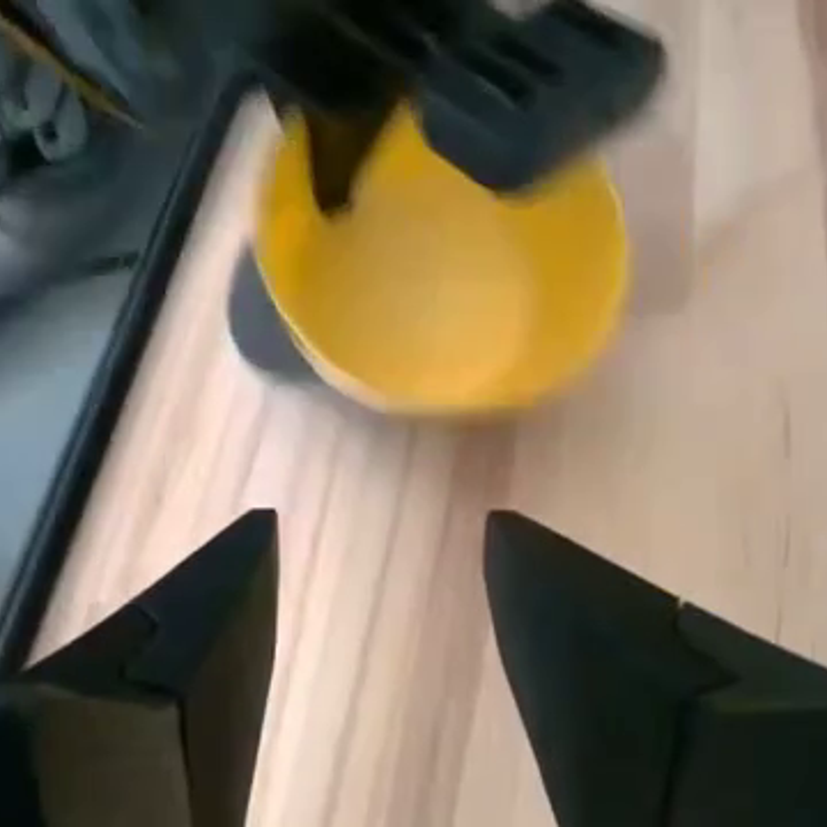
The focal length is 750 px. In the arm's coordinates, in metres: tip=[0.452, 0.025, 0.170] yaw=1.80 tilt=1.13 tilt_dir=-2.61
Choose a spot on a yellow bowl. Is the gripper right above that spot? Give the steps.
Yellow bowl: pixel (446, 290)
Going straight down, the gripper lands at: (671, 795)
Gap right in the picture ≈ -0.017 m
Gap up in the picture ≈ 0.161 m
Picture right, in the arm's axes = (cos(yaw), sin(yaw)) = (cos(1.80), sin(1.80)) = (-0.227, 0.974)
Picture up, in the arm's axes = (-sin(yaw), cos(yaw)) = (-0.974, -0.227)
Move = gap right × picture right + gap up × picture up = -0.017 × (-0.227, 0.974) + 0.161 × (-0.974, -0.227) = (-0.153, -0.053) m
New position = tip + move = (0.452, 0.025) + (-0.153, -0.053) = (0.299, -0.028) m
Distance to move = √((-0.153)² + (-0.053)²) = 0.162 m
Lined up (within 0.02 m)? 0.162 ≥ 0.02, so no
